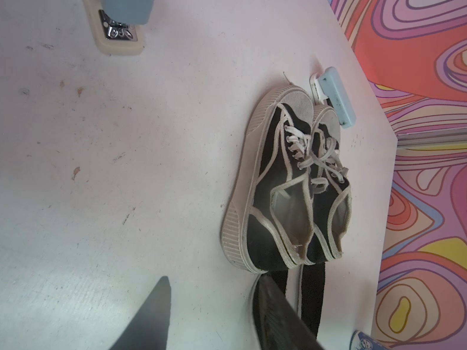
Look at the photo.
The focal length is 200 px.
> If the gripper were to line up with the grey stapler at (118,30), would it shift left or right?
Left.
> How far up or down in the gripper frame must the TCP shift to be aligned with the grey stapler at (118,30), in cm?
Up 11.5 cm.
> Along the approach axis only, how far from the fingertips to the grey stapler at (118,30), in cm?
14.2 cm.
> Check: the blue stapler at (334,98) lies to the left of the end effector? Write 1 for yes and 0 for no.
0
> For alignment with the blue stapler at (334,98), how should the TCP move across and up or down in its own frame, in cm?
Right 21.1 cm and up 4.4 cm.
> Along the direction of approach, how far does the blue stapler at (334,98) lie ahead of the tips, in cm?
30.1 cm.
